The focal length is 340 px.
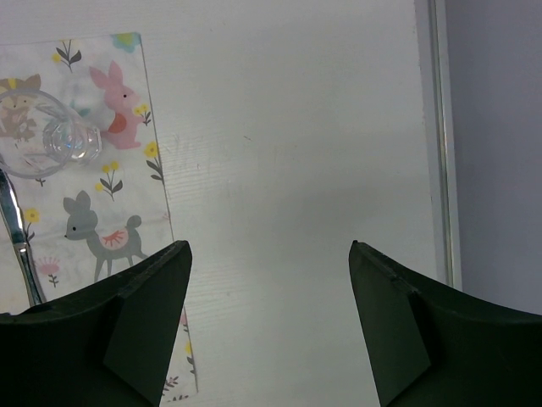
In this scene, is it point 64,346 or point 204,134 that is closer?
point 64,346

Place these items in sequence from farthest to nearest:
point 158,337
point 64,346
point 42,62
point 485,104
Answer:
point 485,104 > point 42,62 > point 158,337 > point 64,346

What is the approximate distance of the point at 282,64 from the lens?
31.4cm

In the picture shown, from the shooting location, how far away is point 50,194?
12.00 inches

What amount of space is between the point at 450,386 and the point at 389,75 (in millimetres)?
316

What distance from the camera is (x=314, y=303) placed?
34.0 cm

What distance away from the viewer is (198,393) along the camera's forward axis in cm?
33.8

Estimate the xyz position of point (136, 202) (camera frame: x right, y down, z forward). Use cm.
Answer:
(-12.3, 0.0, 31.3)

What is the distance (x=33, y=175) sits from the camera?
11.88 inches

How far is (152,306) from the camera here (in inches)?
4.12

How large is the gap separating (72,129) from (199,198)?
0.13 metres

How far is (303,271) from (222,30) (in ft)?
0.80

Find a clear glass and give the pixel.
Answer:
[47,135]

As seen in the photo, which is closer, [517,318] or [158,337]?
[517,318]

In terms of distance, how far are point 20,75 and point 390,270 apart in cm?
34.5

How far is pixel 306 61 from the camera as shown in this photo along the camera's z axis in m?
0.32

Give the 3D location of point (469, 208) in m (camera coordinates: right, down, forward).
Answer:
(0.217, 0.006, 0.355)

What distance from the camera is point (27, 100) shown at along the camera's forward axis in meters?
0.29
